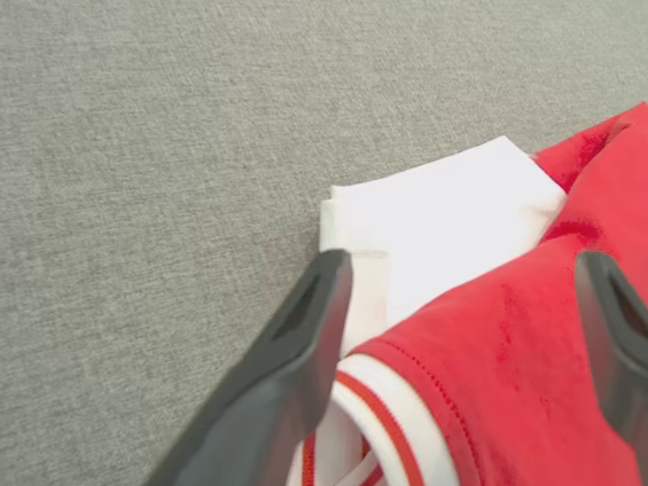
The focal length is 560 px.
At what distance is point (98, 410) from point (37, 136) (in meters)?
0.087

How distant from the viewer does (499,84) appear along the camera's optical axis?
0.271 metres

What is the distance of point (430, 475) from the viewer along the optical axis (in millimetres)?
129

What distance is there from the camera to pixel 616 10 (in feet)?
1.218

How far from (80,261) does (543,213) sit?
5.88 inches

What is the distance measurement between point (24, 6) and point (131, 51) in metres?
0.038

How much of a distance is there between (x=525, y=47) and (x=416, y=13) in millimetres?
67

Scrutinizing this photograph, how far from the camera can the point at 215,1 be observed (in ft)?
0.799

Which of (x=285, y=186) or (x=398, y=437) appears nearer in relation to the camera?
(x=398, y=437)

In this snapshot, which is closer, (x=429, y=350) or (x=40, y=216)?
(x=429, y=350)

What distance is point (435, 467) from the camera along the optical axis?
12.9cm

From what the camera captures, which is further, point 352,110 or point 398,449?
point 352,110

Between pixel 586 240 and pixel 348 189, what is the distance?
0.276 feet

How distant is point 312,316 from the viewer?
8.7 cm

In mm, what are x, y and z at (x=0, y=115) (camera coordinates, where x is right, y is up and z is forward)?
(-97, 39, 191)

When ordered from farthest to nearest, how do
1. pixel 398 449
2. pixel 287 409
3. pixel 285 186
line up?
pixel 285 186 → pixel 398 449 → pixel 287 409

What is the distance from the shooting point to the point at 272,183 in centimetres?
20.3

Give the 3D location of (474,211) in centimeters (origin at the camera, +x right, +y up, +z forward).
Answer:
(5.3, 1.1, 19.2)

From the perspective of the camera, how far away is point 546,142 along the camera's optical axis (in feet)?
0.850

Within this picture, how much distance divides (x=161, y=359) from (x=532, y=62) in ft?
0.791

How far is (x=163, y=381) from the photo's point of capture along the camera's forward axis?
166mm

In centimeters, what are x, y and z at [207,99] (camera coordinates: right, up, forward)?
(-4.1, 5.2, 21.4)

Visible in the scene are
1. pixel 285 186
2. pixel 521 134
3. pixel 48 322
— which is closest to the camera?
pixel 48 322
